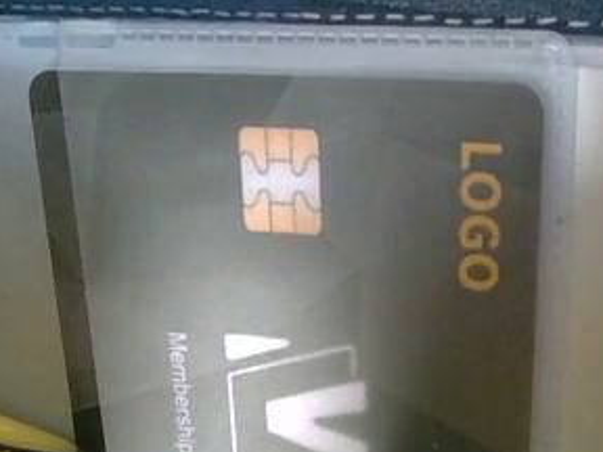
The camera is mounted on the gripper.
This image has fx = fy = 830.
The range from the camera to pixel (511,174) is 0.07 meters.
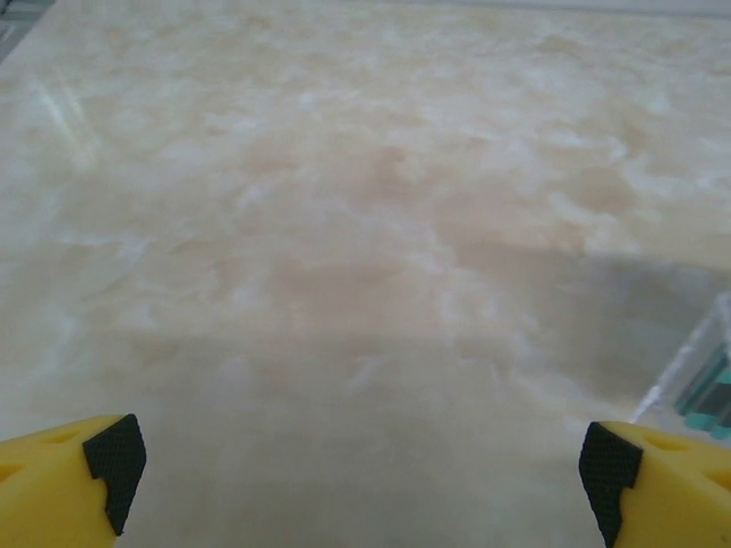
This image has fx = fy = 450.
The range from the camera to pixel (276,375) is 0.17 meters.
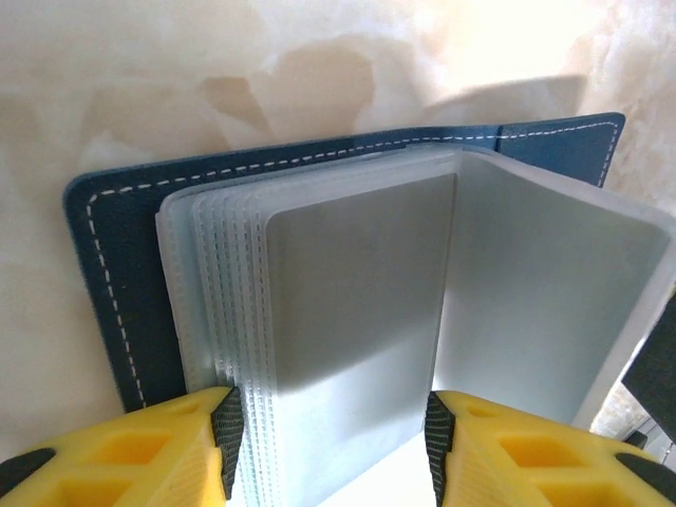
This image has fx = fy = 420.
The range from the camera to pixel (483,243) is 0.10 meters.
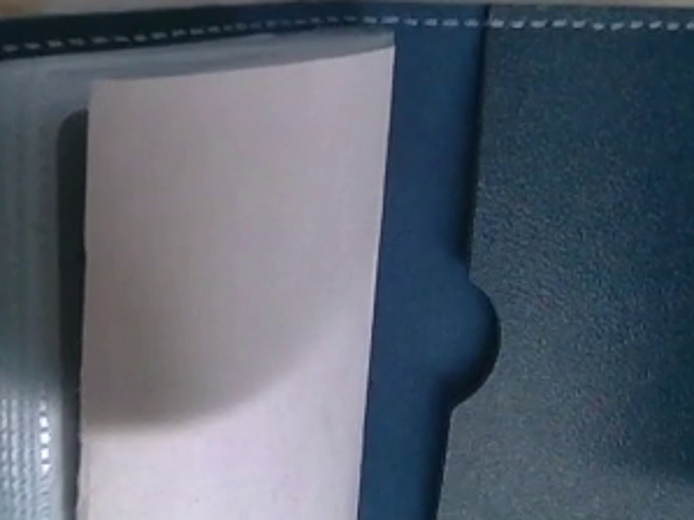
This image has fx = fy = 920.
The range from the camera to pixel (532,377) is 0.15 meters.
